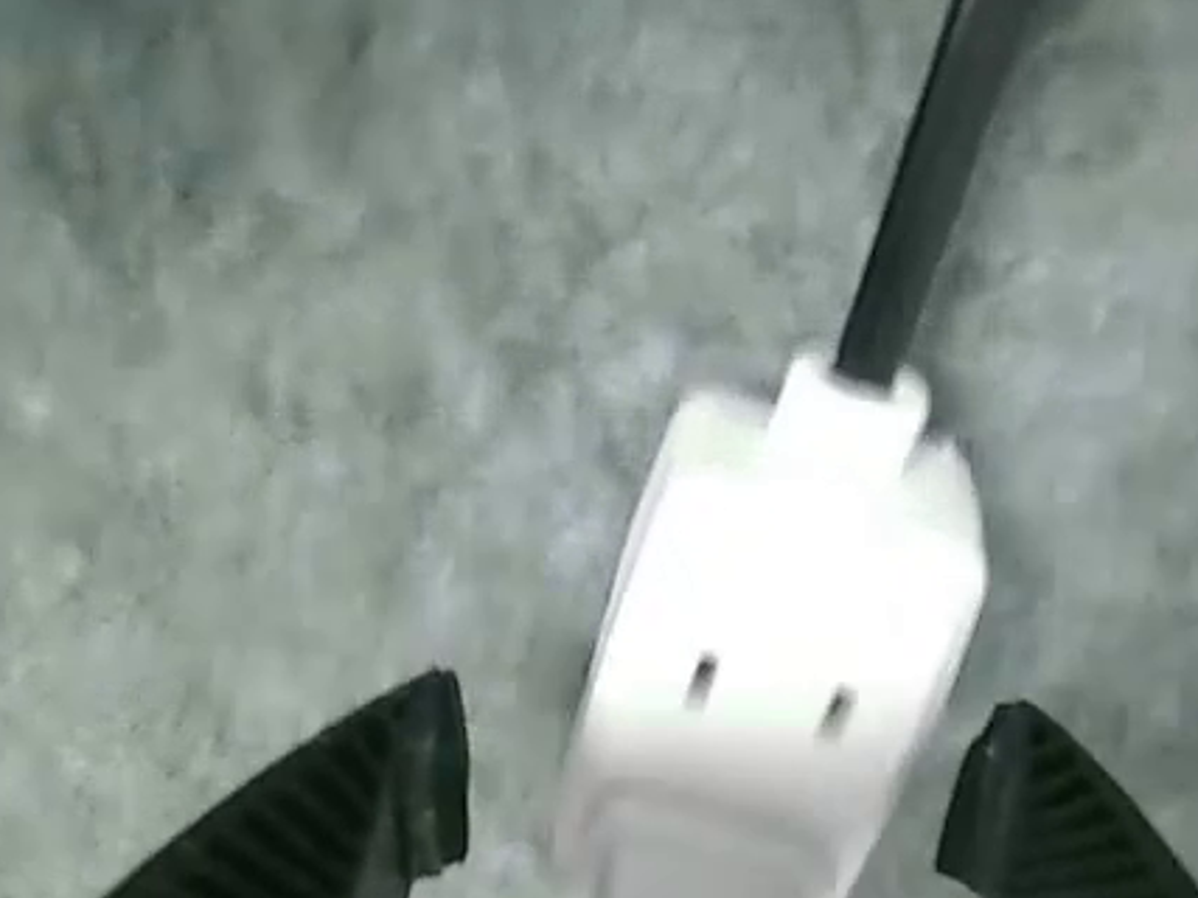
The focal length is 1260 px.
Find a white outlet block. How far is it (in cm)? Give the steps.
Location: (784, 599)
Edge pixels: (585, 687), (897, 791)
Size in pixels = √((897 − 585)² + (791 − 687)²) = 329 px
Physical size ≈ 3.1 cm
Depth = focal length × physical size / size in pixels = 1260 × 3.1 / 329 = 11.9 cm
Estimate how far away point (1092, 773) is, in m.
0.105
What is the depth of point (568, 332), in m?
0.125
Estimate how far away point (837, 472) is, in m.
0.109
